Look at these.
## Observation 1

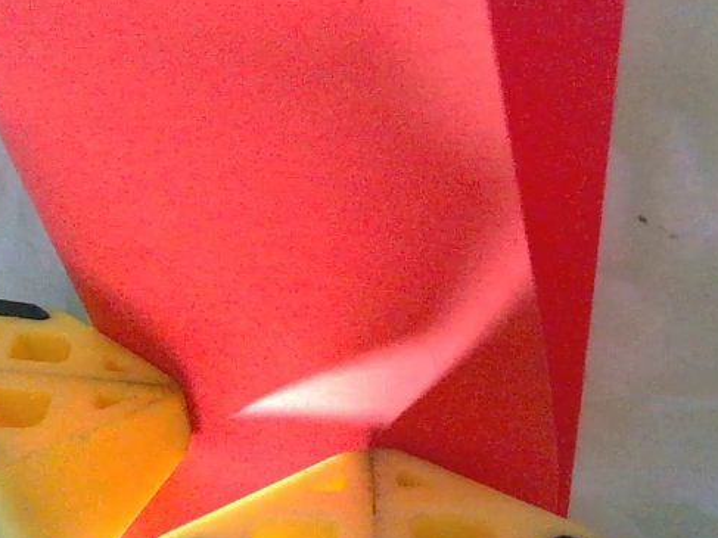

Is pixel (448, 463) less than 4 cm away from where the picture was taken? no
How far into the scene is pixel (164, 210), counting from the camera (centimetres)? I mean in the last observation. approximately 10.3 cm
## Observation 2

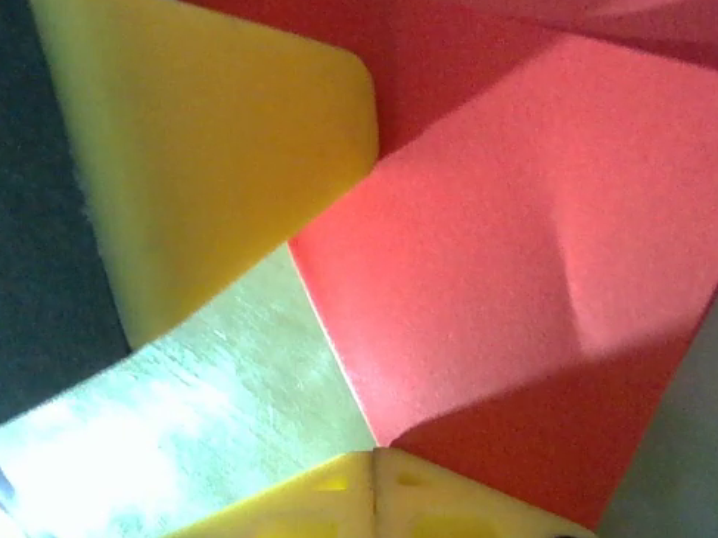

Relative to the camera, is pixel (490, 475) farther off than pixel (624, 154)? yes
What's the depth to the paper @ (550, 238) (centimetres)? approximately 6.8 cm
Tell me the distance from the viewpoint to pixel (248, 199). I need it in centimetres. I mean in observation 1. approximately 9.0 cm
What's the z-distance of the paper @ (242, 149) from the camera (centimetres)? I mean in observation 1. approximately 8.7 cm
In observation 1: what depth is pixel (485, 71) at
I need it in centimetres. approximately 6.5 cm
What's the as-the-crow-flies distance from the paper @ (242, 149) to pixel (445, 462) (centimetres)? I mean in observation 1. approximately 5.6 cm
